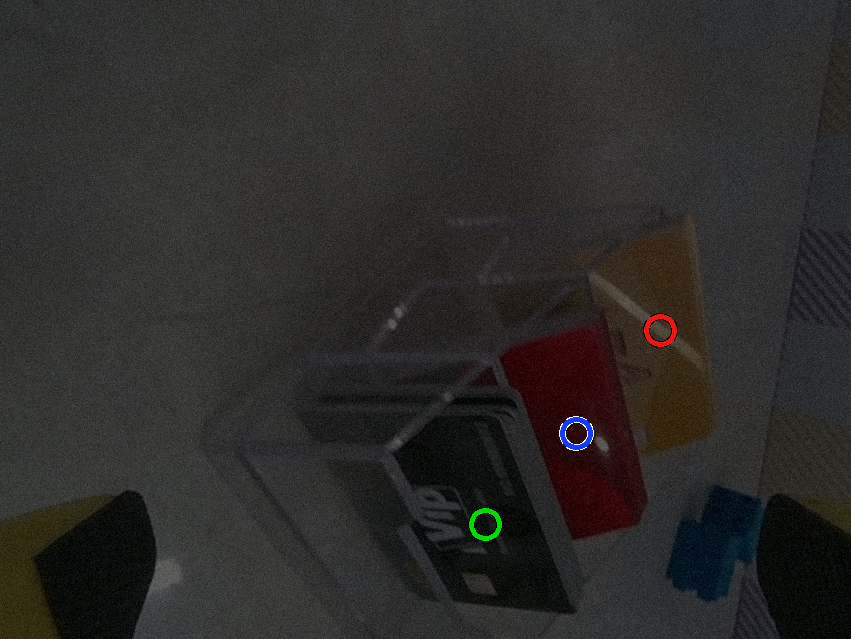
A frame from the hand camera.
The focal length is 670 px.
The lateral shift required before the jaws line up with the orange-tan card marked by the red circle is 6 centimetres right.
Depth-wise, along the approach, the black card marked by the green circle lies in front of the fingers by 6 centimetres.
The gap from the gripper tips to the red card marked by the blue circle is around 10 centimetres.
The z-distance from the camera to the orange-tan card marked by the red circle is 19 centimetres.
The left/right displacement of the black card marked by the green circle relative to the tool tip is 1 centimetre right.
